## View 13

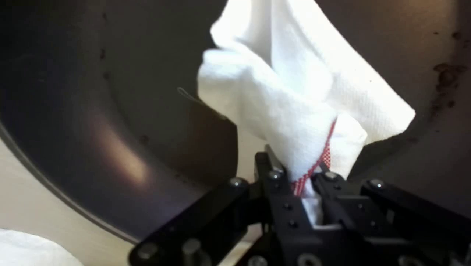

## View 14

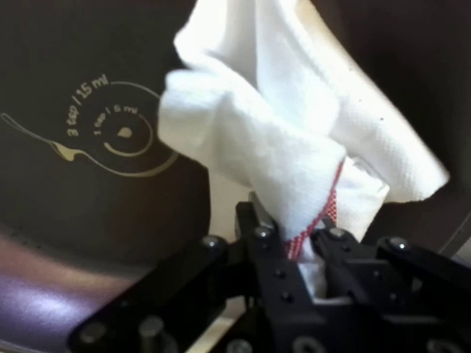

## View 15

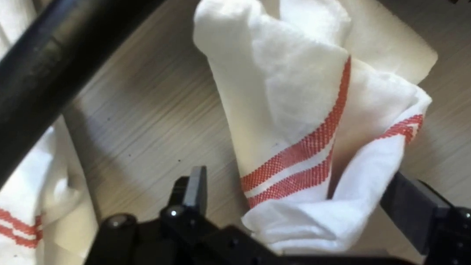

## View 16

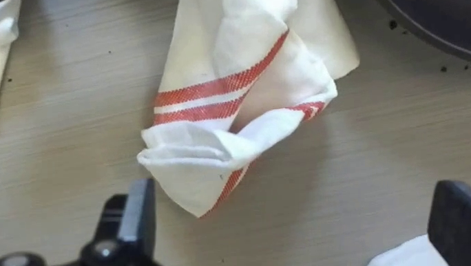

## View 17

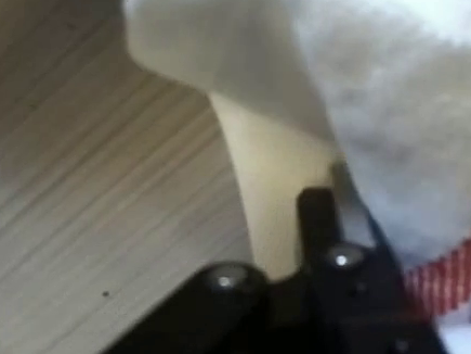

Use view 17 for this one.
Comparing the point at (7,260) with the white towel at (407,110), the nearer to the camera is the white towel at (407,110).
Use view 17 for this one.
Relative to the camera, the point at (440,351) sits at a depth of 9.8 cm.
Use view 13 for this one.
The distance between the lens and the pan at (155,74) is 18.4 cm.
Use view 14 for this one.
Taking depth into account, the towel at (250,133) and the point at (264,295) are 6.5 cm apart.
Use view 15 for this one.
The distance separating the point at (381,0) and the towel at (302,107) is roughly 9.7 cm.
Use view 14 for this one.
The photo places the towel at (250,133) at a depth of 13.6 cm.
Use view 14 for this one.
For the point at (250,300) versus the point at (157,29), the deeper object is the point at (157,29).
